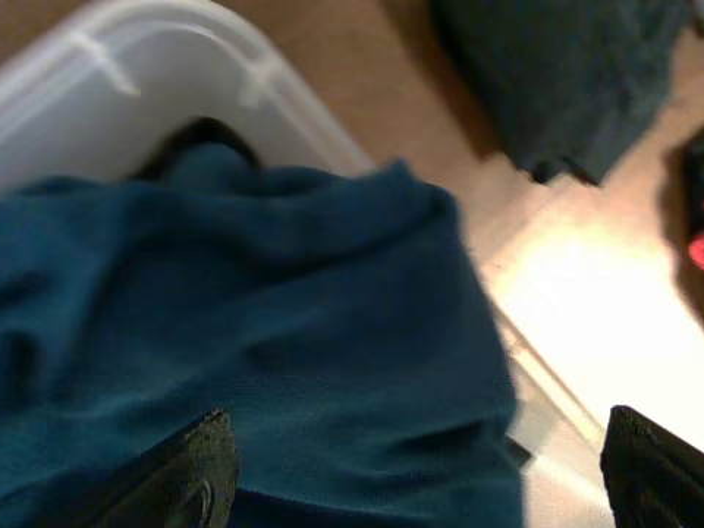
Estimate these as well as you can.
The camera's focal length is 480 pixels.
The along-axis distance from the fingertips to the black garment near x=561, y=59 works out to 8.7 in.
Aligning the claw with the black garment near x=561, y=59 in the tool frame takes 3.1 in to the right and 2.3 in up.
